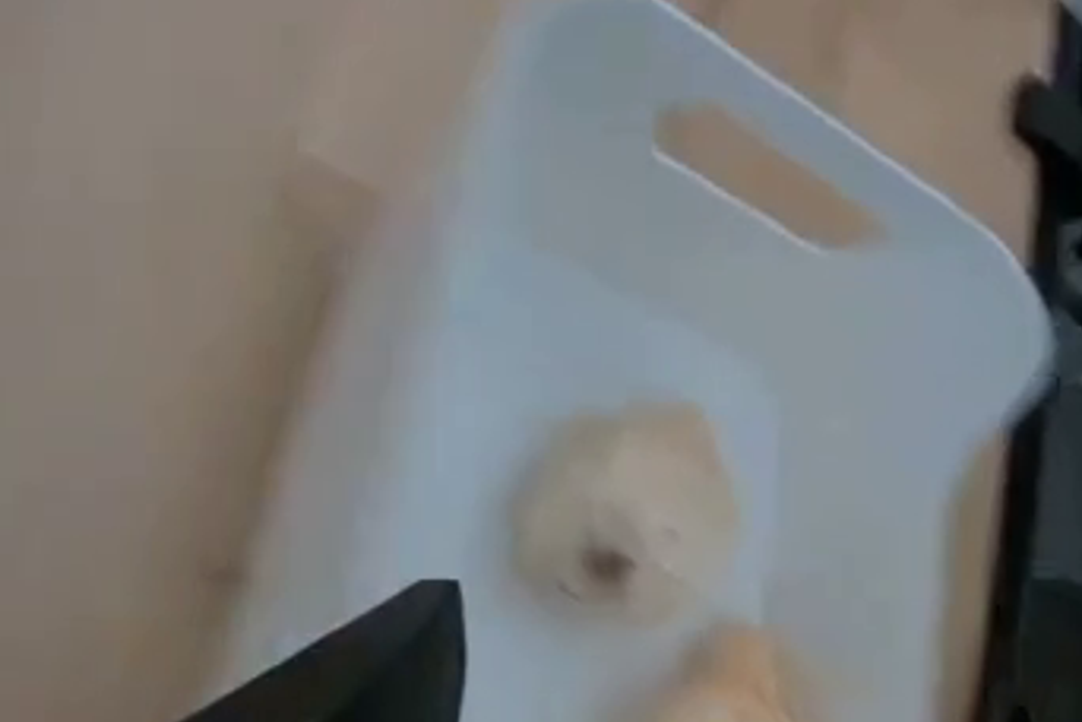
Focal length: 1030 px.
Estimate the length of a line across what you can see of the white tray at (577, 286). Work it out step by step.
Real size ~ 13.8 cm
Edges: (295, 432), (943, 564)
Size in pixels = sqrt((943 - 295)**2 + (564 - 432)**2) = 661 px
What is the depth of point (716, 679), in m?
0.23
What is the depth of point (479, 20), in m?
0.25
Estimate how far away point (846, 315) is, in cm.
24.3
